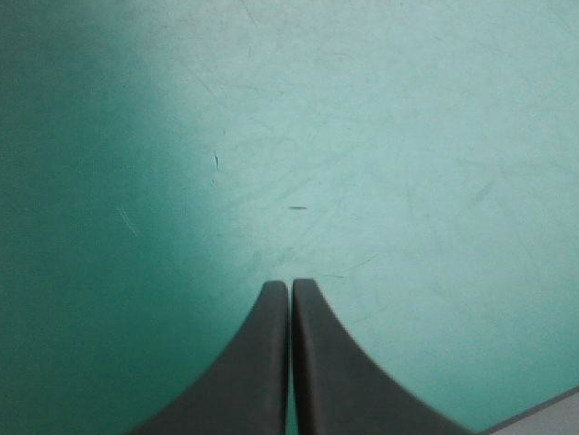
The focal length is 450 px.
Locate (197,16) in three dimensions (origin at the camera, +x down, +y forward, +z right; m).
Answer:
(-0.112, 0.248, -0.051)

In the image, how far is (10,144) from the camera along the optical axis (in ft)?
0.749

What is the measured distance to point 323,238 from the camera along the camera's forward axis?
22.8cm

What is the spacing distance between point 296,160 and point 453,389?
5.19 inches

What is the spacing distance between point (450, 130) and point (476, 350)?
0.112 metres

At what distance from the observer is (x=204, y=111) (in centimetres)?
23.8

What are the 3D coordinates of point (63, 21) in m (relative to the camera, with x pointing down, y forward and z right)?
(-0.106, 0.243, -0.122)

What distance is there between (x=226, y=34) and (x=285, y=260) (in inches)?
5.05

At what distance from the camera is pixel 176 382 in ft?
0.693

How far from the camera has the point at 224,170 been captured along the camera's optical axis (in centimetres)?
23.2

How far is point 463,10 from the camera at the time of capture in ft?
0.849

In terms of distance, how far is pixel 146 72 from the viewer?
0.240 m

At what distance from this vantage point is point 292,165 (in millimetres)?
235

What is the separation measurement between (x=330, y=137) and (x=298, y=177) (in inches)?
1.10

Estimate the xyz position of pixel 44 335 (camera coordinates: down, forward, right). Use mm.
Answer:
(54, 211, -111)

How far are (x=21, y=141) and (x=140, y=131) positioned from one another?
58mm

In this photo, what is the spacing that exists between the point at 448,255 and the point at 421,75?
10.0 centimetres

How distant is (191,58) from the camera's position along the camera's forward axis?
0.798ft
